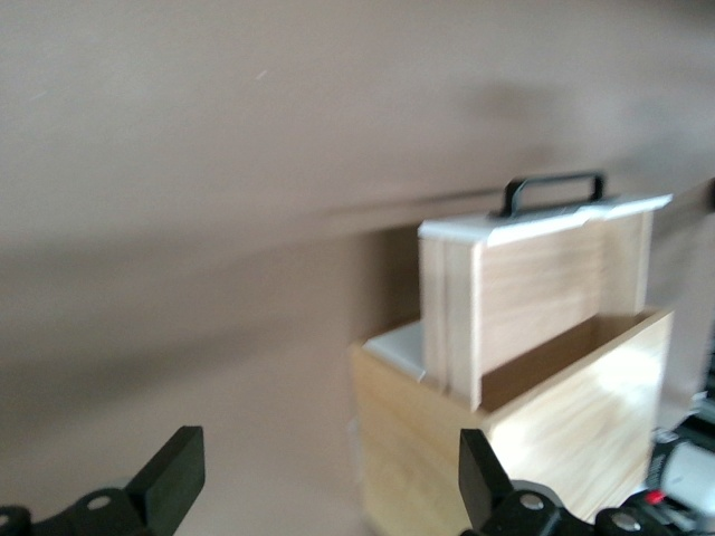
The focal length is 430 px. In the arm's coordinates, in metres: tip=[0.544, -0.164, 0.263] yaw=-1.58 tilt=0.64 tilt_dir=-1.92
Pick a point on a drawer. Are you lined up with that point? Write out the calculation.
Drawer: at (537, 279)
Going straight down, the gripper lands at: (172, 275)
Offset right in the image ≈ 0.397 m
Offset up in the image ≈ -0.057 m
Image right, in the arm's axes = (cos(yaw), sin(yaw)) = (cos(-1.58), sin(-1.58)) = (-0.009, -1.000)
Image up, in the arm's axes = (-sin(yaw), cos(yaw)) = (1.000, -0.009)
Move = offset right × image right + offset up × image up = 0.397 × (-0.009, -1.000) + (-0.057) × (1.000, -0.009) = (-0.061, -0.396) m
Goal = tip + move = (0.544, -0.164) + (-0.061, -0.396) = (0.483, -0.560) m
Length of the move = √((-0.061)² + (-0.396)²) = 0.401 m
Lined up (within 0.02 m)? 0.401 ≥ 0.02, so no
